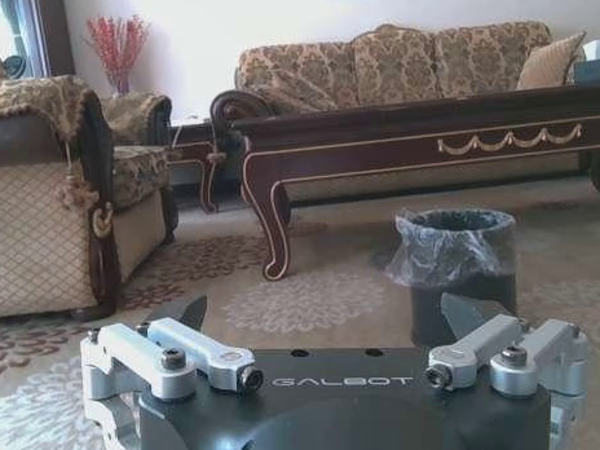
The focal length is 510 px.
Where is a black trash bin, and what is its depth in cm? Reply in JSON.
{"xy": [459, 251], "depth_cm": 96.4}
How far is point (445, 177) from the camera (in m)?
2.686
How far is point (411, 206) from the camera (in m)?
2.464
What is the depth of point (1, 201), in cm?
131.1
